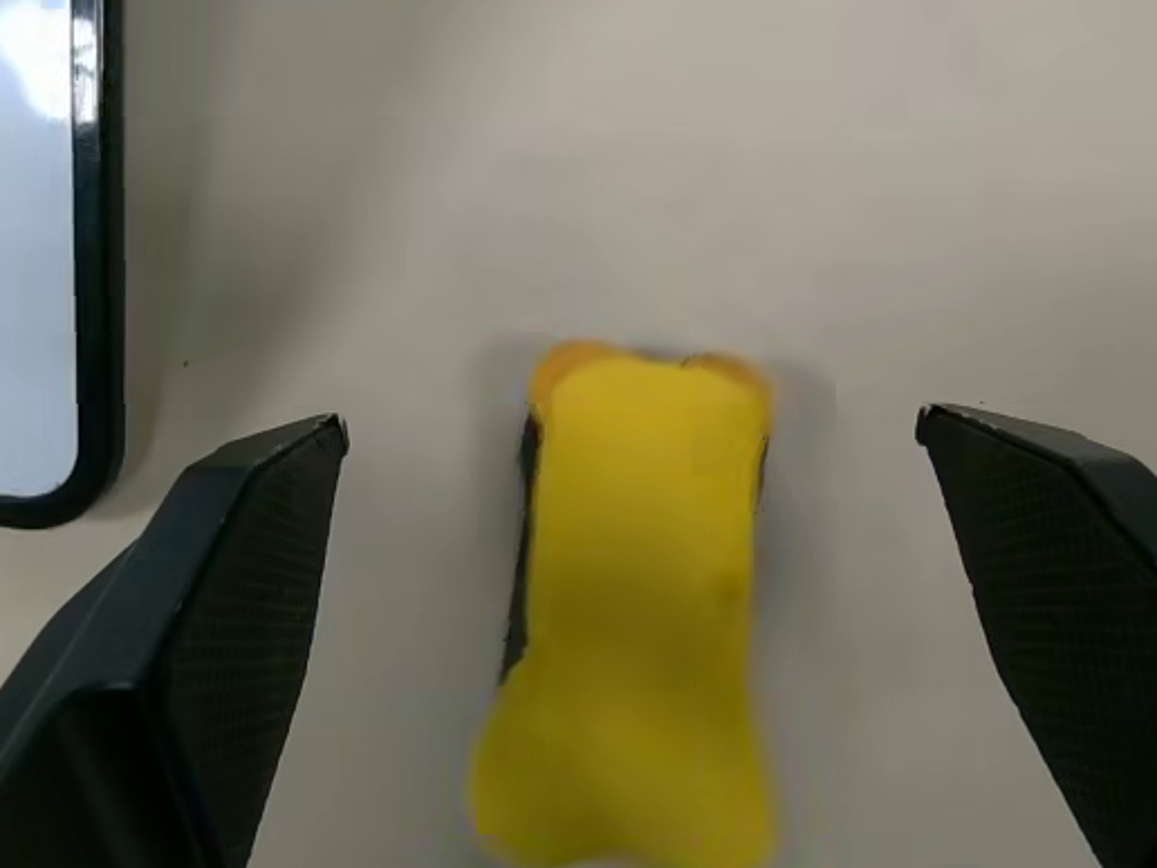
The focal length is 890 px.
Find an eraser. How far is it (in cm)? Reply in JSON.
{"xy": [628, 635], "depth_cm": 12.6}
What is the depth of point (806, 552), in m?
0.143
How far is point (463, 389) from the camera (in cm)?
15.5
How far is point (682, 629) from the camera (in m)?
0.127
